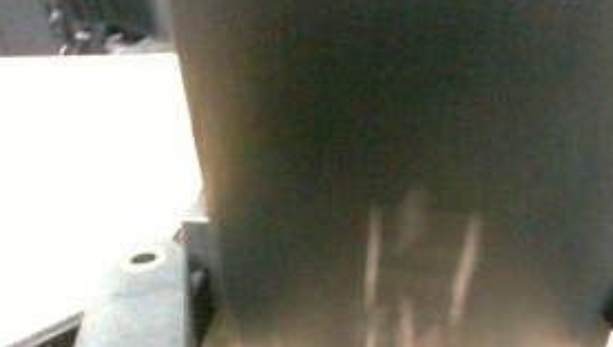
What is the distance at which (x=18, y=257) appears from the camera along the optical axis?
0.689 ft

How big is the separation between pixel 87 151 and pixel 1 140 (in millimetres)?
50

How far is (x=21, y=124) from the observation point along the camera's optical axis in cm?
29.3

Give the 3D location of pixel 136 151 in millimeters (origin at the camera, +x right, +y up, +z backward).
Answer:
(-92, 12, -273)

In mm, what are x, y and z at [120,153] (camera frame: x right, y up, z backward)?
(-100, 11, -271)

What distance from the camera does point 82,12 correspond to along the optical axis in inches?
64.18

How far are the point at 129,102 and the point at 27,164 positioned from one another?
0.245ft

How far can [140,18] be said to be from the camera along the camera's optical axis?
1.73 meters

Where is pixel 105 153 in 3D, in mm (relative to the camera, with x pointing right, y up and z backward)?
(-108, 10, -271)

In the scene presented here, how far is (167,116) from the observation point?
11.95 inches

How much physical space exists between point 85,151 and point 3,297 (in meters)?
0.10

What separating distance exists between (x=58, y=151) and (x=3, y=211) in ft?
0.16

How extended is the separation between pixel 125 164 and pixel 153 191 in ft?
0.10

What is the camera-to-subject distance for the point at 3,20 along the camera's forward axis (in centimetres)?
127.5

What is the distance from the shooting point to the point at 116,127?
0.957ft

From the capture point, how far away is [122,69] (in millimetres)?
354

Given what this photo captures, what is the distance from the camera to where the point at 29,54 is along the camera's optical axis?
134.3 centimetres
